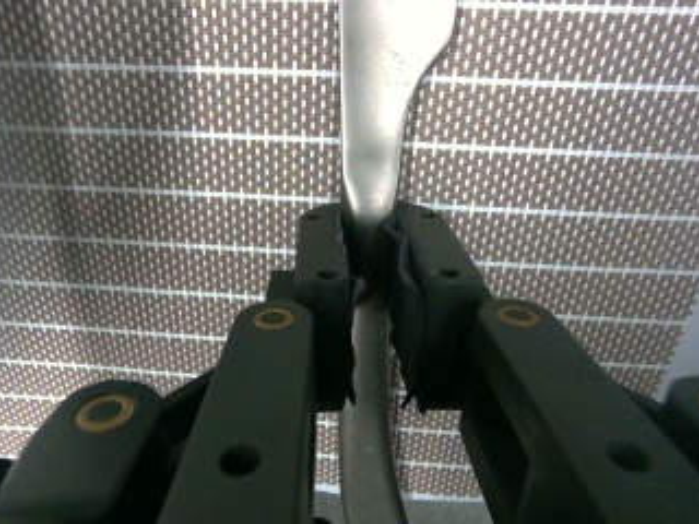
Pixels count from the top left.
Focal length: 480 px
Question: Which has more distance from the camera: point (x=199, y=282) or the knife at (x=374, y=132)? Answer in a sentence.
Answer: That's point (x=199, y=282).

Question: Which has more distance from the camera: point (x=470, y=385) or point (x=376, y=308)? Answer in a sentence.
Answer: That's point (x=376, y=308).

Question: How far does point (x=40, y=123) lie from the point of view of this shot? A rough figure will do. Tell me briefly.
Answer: 10 cm or so.

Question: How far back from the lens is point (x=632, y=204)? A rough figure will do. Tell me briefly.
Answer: About 10 cm from the camera.

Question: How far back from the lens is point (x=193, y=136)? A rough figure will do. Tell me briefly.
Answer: Roughly 10 cm from the viewpoint.

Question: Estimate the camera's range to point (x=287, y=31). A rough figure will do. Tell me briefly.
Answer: Roughly 9 cm.

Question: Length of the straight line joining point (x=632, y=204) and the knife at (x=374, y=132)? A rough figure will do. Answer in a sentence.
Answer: It's about 6 cm.

